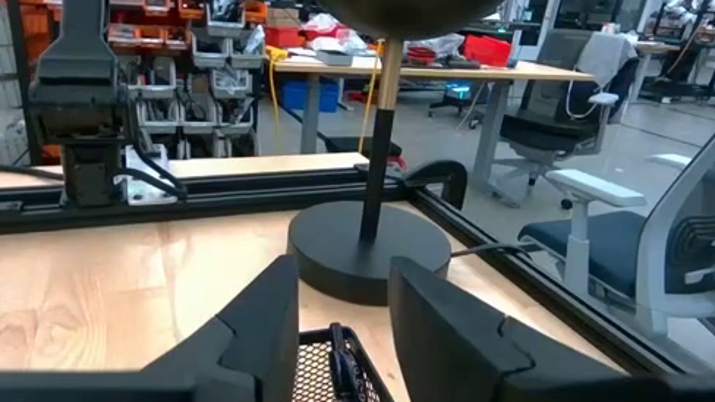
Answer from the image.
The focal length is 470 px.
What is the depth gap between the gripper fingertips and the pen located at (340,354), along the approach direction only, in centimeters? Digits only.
5.8
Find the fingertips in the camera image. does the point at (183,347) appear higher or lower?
lower
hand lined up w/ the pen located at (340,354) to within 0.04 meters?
nope
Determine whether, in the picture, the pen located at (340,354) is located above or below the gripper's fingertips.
below
